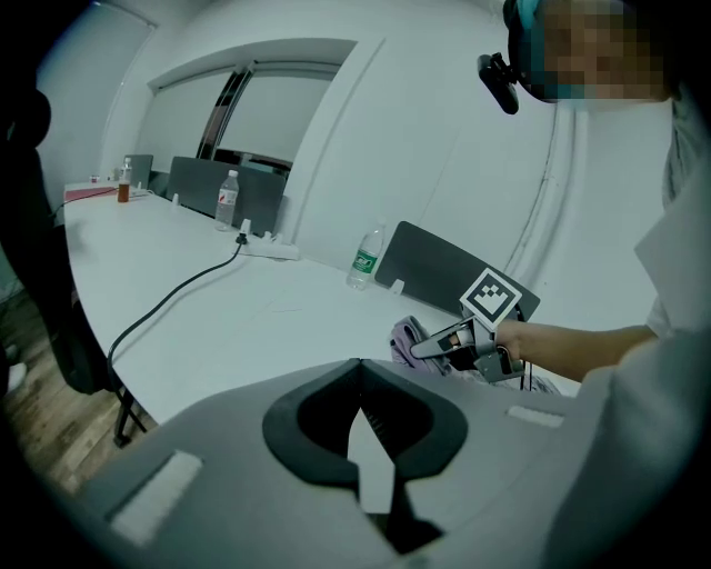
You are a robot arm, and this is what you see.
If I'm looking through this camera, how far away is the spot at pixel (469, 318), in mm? Looks like 216 millimetres.
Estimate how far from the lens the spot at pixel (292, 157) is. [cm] 72.2 centimetres from the camera.
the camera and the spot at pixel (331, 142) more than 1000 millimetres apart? Nope
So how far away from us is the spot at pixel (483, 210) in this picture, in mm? Somewhere near 595 millimetres.
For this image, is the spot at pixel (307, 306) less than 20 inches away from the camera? Yep
